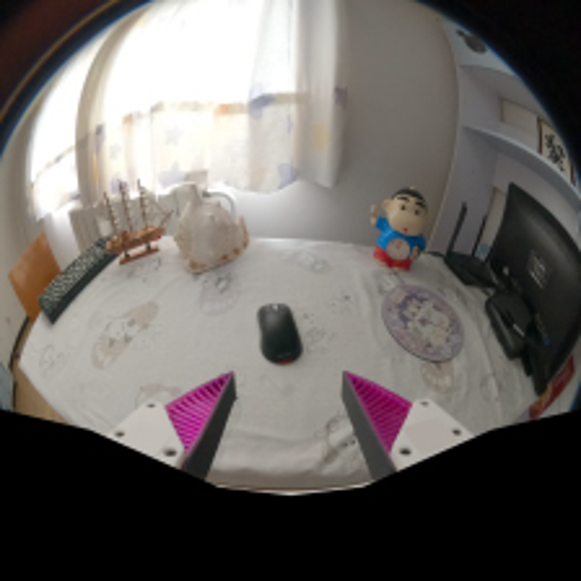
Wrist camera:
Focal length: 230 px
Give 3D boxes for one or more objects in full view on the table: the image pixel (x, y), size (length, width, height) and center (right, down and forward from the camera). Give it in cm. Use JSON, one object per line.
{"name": "black computer mouse", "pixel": [281, 343], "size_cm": [11.3, 6.7, 2.5], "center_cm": [-2.3, 7.3, 38.7]}

